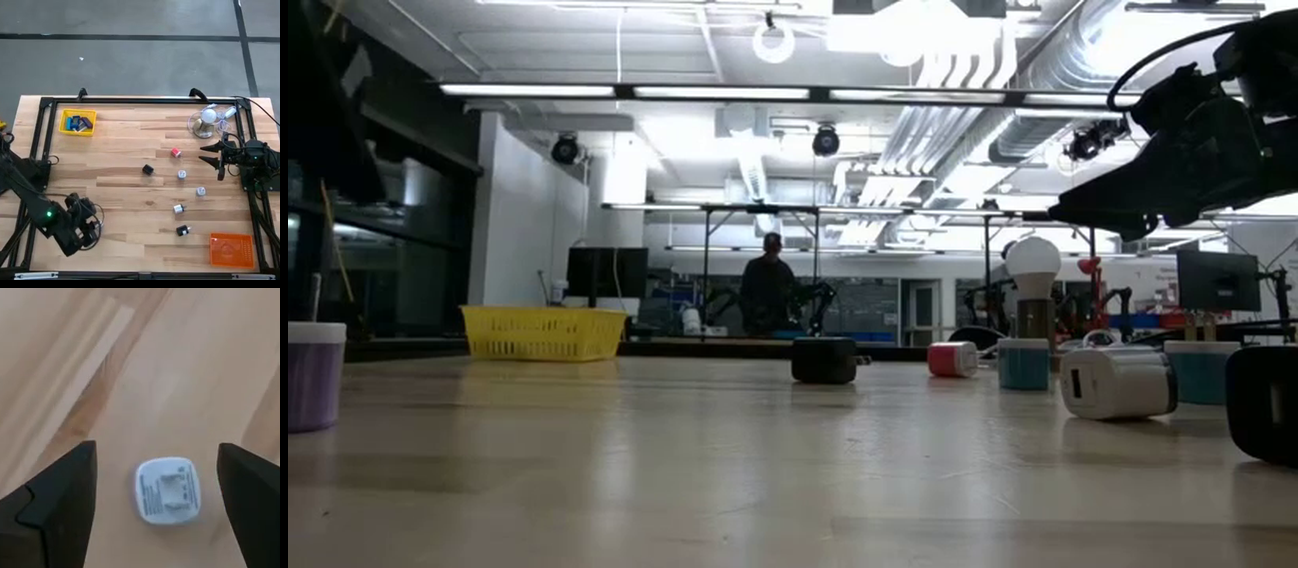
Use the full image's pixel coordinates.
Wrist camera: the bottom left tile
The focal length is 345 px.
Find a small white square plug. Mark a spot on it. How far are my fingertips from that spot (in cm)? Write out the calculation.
Where the fingertips would meet: pixel (156, 460), depth ≈ 11.0 cm
Small white square plug: pixel (167, 492), depth ≈ 15.5 cm
Ahead = object depth - fingertip depth = 15.5 - 11.0 = 4.5 cm
Right of the fingertips ≈ 0.9 cm
Down from the fingertips ≈ 2.2 cm
Straight-line distance = √(ahead² + right² + down²) = √(4.5² + 0.9² + 2.2²) = 5.1 cm
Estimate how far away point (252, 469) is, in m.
0.08
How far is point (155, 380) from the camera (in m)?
0.20
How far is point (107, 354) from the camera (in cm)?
20.5
